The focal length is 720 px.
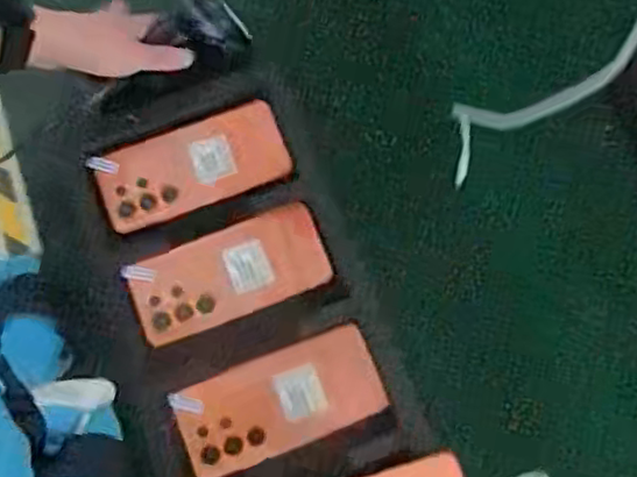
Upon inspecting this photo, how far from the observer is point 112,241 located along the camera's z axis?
637 mm

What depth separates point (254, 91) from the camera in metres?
0.676

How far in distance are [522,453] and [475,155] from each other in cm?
25.7

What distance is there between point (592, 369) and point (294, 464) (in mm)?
258

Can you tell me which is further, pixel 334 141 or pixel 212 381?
pixel 334 141

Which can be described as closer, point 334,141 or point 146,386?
point 146,386

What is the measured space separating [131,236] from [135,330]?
0.276 ft

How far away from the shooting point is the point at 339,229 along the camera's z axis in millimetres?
642

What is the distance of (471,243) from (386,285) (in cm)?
8.4

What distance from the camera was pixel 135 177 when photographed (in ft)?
2.124

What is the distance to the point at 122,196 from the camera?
2.111ft

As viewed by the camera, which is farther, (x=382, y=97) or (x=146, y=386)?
(x=382, y=97)

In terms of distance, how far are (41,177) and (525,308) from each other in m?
0.442

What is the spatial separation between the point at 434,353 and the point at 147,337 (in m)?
0.243

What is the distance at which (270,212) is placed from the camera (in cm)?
64.5

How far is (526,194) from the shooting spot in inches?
25.53

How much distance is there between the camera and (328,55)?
27.29 inches

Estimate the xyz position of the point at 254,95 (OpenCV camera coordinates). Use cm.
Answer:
(-6.0, -13.3, 67.5)

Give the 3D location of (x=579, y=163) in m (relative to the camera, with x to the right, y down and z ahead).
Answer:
(0.233, -0.067, 0.654)

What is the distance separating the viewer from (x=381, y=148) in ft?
2.174

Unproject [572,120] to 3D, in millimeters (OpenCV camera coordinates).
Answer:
(227, -106, 656)
